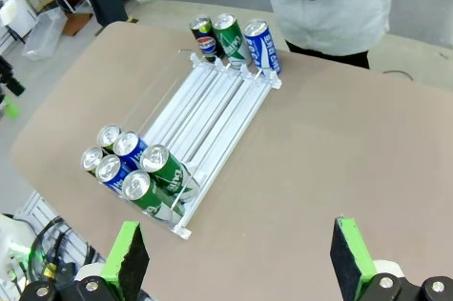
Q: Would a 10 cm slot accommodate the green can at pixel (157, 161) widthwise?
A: yes
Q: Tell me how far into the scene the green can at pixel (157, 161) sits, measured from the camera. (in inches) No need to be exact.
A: 21
